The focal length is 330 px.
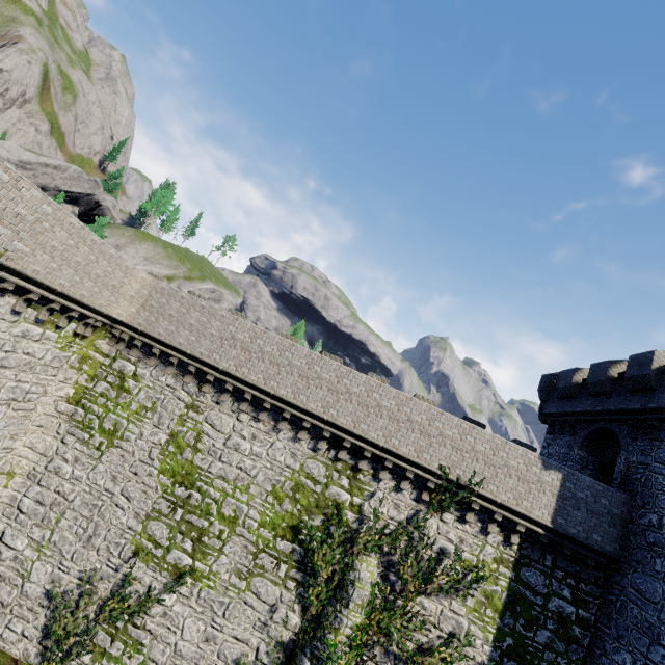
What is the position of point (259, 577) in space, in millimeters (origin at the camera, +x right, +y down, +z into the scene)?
(-3024, 10102, 13727)

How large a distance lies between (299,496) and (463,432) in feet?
25.5

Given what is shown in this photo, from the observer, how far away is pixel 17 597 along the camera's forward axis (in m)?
13.5

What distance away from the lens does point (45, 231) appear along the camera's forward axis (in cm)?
1132

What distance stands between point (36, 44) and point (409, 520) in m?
90.9

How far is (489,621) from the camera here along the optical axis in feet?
43.9

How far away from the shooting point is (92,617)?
13.3 m

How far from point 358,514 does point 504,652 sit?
7.47 meters

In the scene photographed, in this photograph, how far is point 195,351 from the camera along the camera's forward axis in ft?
51.4

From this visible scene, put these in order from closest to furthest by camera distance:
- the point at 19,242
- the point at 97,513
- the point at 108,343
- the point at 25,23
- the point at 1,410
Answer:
the point at 19,242 → the point at 1,410 → the point at 97,513 → the point at 108,343 → the point at 25,23

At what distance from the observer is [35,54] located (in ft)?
184

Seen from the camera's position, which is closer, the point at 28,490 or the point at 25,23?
the point at 28,490

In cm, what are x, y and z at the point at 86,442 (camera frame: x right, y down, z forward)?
(-1113, 496, 1505)

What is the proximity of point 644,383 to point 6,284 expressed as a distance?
1010 inches

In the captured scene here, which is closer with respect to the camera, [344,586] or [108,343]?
[344,586]

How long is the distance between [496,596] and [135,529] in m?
15.3

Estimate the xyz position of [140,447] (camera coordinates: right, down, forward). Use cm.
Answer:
(-866, 519, 1502)

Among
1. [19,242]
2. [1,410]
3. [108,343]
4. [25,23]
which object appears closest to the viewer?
[19,242]

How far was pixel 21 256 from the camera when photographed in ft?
35.9

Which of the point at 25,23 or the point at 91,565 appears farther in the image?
the point at 25,23

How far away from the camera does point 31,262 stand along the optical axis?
1134cm

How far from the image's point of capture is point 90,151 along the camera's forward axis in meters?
68.5

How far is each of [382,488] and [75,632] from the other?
13366mm
